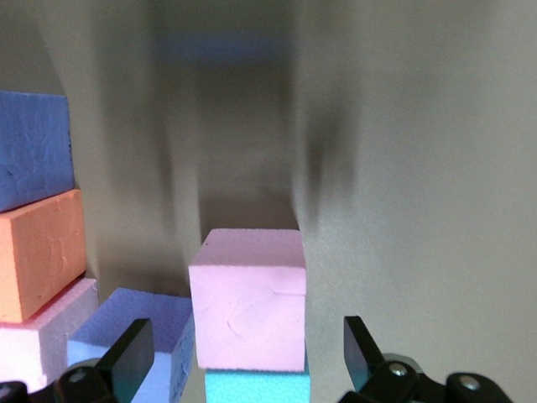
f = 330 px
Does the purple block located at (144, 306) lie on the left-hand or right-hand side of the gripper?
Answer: left
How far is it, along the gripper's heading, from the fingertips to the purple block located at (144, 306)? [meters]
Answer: 0.054 meters
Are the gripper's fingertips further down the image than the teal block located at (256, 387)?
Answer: no
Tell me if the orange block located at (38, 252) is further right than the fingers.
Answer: no
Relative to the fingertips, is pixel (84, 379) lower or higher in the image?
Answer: lower
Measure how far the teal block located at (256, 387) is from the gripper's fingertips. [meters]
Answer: 0.041 meters
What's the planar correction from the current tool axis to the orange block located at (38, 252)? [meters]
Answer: left by 0.121 meters / up by 0.029 meters
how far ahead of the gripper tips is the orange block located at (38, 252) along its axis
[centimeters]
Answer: 2.4 centimeters
